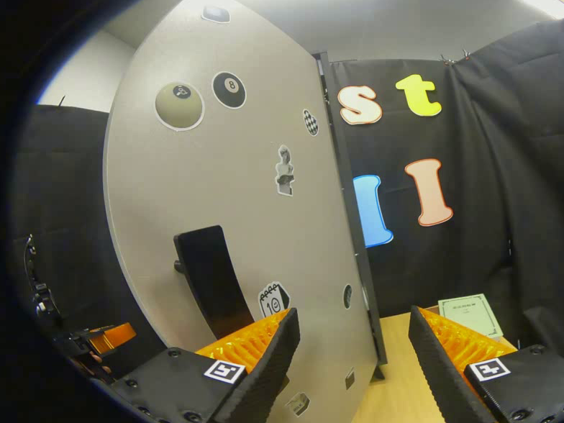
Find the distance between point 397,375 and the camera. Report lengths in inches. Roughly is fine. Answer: 17 inches
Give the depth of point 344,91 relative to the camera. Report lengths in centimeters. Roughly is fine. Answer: 84 centimeters
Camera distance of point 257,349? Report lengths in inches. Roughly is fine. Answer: 4 inches
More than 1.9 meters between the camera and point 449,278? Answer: nope
